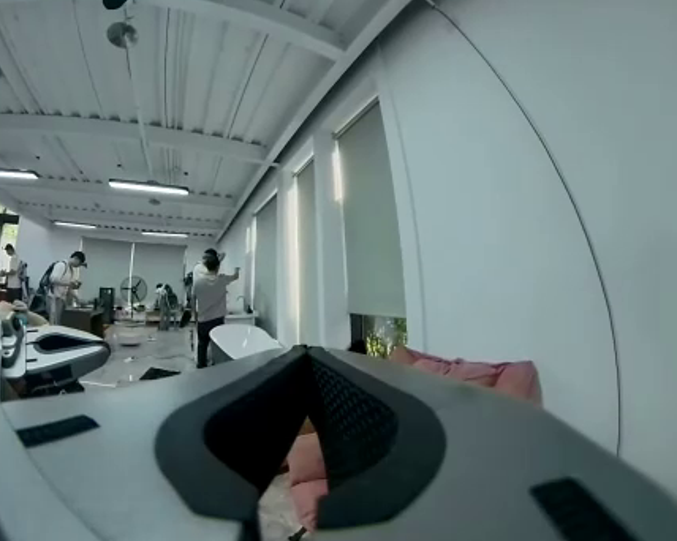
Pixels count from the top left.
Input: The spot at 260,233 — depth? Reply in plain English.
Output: The spot at 260,233 has a depth from the camera of 3972 mm.
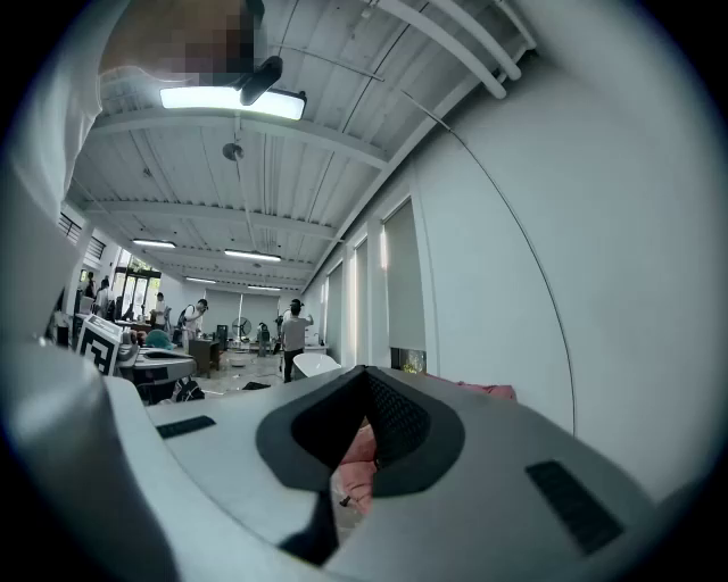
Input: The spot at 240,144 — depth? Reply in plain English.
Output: The spot at 240,144 has a depth from the camera of 1293 mm.
